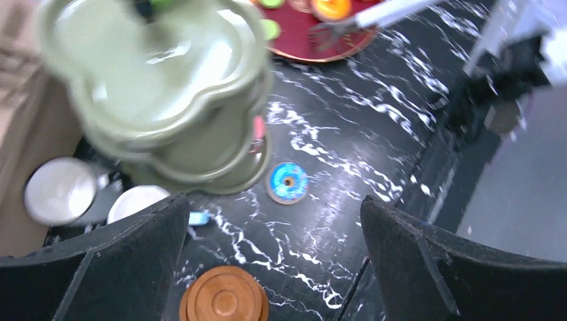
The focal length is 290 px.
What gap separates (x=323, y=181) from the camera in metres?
0.514

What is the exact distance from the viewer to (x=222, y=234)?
18.86 inches

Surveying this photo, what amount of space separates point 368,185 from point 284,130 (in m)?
0.181

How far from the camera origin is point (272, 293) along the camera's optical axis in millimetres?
472

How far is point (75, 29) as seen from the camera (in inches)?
10.27

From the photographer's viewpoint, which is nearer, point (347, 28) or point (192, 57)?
point (192, 57)

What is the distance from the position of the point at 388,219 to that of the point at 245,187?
385 mm

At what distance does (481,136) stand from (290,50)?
1.345 feet

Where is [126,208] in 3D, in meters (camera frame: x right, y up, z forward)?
(-0.194, -0.058, 0.367)

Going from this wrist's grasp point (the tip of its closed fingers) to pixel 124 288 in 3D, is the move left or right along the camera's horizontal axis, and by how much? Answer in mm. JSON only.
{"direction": "left", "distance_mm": 45}

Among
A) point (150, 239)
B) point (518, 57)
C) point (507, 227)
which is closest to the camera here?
point (150, 239)

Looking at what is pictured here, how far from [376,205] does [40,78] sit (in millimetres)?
386

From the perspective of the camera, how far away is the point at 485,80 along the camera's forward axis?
51.8cm

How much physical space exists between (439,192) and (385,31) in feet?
1.097

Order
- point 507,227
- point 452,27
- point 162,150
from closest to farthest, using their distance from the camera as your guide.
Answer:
point 162,150
point 507,227
point 452,27

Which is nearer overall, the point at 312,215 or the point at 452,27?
the point at 312,215

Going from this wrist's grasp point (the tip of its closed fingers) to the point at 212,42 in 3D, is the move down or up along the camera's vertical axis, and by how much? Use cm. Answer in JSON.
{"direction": "up", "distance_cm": 13.2}

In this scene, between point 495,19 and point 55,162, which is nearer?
point 55,162

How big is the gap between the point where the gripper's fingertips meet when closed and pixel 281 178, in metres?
0.330

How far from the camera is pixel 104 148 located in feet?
1.117

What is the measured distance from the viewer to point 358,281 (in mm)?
489

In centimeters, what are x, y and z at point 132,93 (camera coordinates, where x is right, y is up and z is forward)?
(-12.9, 6.2, 25.5)

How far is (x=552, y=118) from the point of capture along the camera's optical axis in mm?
590

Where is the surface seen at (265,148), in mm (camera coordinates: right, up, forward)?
(-23, 26, 503)

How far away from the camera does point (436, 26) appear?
23.53 inches

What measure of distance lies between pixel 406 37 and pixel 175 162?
51.8 cm

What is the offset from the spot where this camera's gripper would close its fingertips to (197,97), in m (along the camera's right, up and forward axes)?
(-0.068, 0.075, 0.103)
